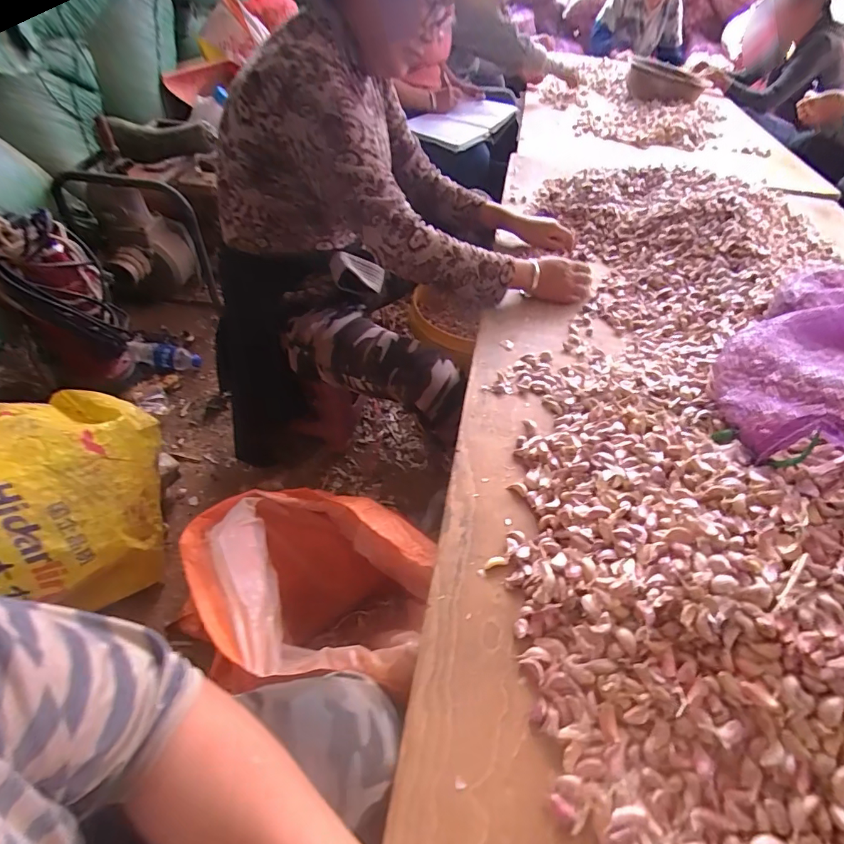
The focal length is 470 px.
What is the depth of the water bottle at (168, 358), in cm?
131.4
